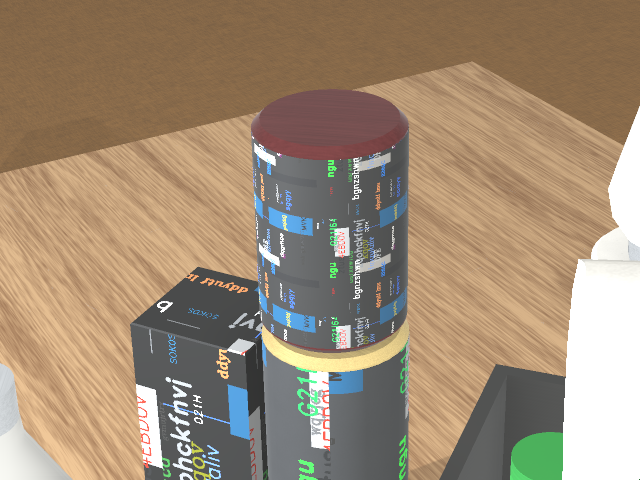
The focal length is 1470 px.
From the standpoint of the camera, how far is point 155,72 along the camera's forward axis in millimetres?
3789

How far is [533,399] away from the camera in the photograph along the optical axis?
87.3 cm

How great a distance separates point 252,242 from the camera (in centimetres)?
127.3

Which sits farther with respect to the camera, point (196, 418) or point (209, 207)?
point (209, 207)

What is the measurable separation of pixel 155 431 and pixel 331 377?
0.14m

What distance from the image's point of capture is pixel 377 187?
672mm

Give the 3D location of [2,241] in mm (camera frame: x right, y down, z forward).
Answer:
(-277, 1, 1285)

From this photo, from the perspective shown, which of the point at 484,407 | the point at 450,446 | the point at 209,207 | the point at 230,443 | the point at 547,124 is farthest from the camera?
the point at 547,124

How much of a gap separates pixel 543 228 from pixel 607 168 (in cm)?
13.9

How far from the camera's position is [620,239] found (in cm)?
119.1

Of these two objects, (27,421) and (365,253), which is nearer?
(365,253)

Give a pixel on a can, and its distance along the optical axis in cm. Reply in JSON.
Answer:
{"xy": [331, 218], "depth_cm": 67.2}

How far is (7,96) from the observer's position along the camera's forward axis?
12.041 ft

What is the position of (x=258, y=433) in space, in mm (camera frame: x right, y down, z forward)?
(-33, 103, 782)

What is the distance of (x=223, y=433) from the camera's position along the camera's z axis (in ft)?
2.56

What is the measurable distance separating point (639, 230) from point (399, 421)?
1.391 ft

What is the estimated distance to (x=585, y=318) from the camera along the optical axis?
0.978ft

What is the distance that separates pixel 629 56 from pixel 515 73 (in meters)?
0.32
